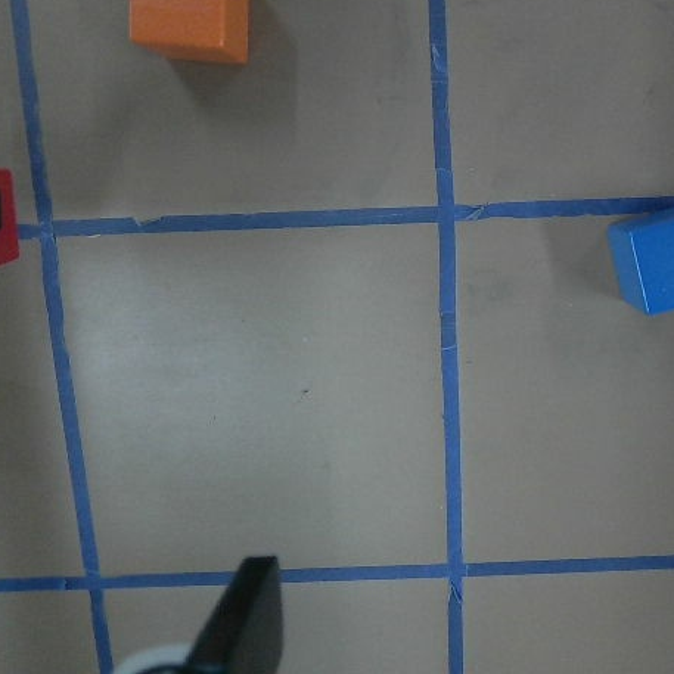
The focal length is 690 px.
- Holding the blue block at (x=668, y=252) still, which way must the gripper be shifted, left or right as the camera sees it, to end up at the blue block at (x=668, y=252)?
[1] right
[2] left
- [1] right
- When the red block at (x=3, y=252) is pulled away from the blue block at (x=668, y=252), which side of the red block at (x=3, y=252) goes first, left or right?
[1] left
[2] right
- [1] left
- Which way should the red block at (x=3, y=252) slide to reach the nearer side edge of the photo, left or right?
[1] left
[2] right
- [1] left
